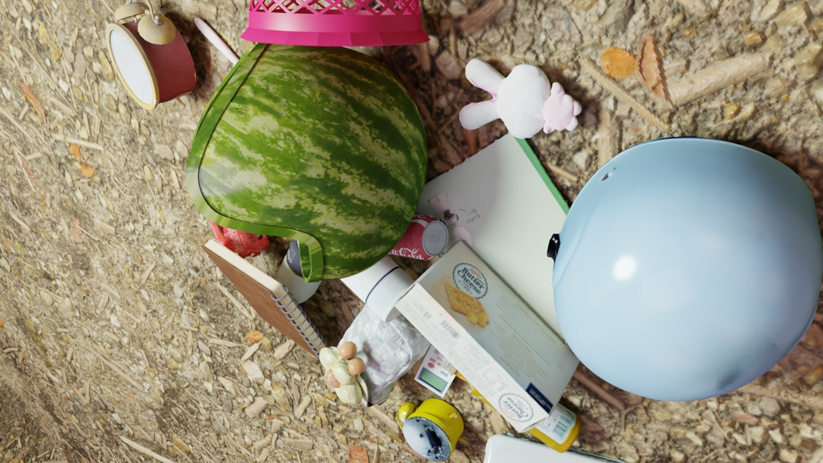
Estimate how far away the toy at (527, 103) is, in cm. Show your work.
Opposite edges: (461, 109), (577, 124)
True size ≈ 11.8 cm
Apparent size = √((577 − 461)² + (124 − 109)²) = 117 px
Focal length ≈ 590 px
Depth = focal length × true size / apparent size = 590 × 11.8 / 117 = 59.5 cm
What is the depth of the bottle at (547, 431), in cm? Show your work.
Opposite edges: (470, 384), (570, 448)
True size ≈ 15.2 cm
Apparent size = √((570 − 470)² + (448 − 384)²) = 119 px
Depth = focal length × true size / apparent size = 590 × 15.2 / 119 = 75.4 cm
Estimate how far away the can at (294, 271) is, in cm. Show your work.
Opposite edges: (287, 250), (313, 295)
True size ≈ 7.6 cm
Apparent size = √((313 − 287)² + (295 − 250)²) = 52 px
Depth = focal length × true size / apparent size = 590 × 7.6 / 52 = 86.2 cm
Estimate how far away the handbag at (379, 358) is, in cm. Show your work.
Opposite edges: (335, 393), (408, 321)
True size ≈ 14.3 cm
Apparent size = √((408 − 335)² + (393 − 321)²) = 103 px
Depth = focal length × true size / apparent size = 590 × 14.3 / 103 = 81.9 cm
